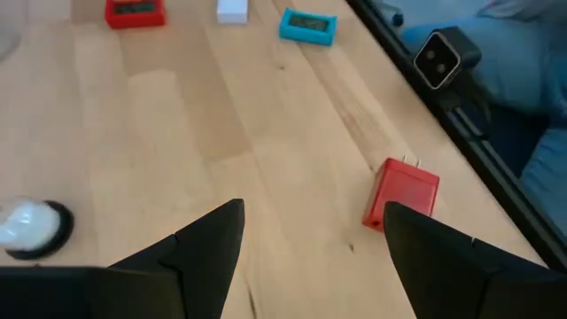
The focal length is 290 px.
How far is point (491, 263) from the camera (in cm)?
6.1
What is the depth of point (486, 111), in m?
0.266
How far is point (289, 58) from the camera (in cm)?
32.1
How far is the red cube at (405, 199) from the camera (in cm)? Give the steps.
True size ≈ 4.7 cm
Edges: (374, 190), (433, 208)
Apparent size = √((433 - 374)² + (208 - 190)²) = 62 px
Depth = focal length · true size / apparent size = 290 · 4.7 / 62 = 22.0 cm
